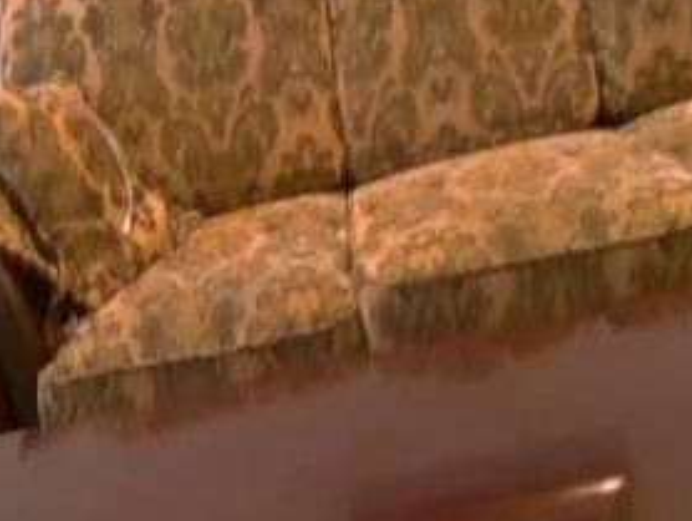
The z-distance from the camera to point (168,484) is 27.4 in.
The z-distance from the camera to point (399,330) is 47.3 in.
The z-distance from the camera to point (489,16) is 68.2 in.
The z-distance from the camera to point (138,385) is 47.2 in.
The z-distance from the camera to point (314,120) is 68.3 in.
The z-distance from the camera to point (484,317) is 46.6 in.
